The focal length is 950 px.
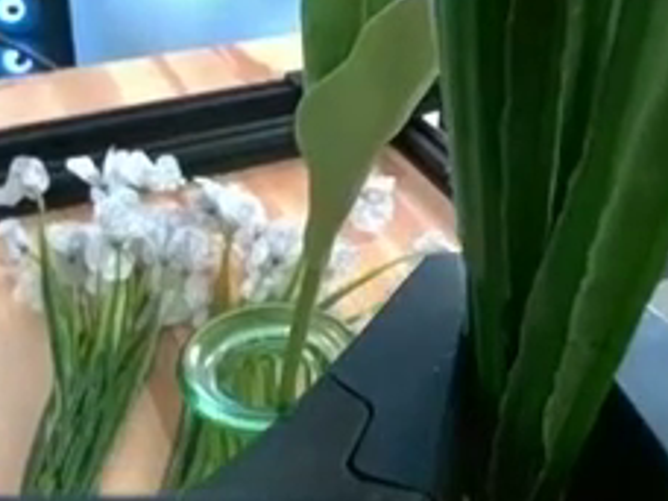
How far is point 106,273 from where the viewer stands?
0.45 metres

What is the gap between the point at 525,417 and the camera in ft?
0.26

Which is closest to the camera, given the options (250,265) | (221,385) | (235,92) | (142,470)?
(221,385)

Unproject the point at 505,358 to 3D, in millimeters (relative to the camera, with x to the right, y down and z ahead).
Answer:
(15, 9, 81)

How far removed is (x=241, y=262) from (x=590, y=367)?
42.7 cm

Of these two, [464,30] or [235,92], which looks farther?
[235,92]

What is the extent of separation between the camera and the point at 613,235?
6.9cm

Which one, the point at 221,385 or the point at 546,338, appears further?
the point at 221,385

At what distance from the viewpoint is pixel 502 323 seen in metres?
0.08

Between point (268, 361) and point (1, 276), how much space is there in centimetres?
29.0

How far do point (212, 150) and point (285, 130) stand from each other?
0.05 m

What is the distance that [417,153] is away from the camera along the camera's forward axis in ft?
1.98

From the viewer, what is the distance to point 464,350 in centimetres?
8.2

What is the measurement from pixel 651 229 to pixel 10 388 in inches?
16.40

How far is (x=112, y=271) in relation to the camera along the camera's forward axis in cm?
44.8

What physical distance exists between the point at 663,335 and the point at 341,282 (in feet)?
1.38

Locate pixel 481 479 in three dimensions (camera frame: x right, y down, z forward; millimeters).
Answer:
(13, 19, 84)

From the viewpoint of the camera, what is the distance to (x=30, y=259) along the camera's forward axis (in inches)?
19.78

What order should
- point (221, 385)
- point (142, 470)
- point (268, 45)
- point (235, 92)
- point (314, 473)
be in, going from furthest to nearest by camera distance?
point (268, 45) > point (235, 92) > point (142, 470) > point (221, 385) > point (314, 473)

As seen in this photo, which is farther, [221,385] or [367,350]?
[221,385]

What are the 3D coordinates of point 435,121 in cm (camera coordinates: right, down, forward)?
(6.7, -8.5, 61.8)

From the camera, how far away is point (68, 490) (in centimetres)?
39.1
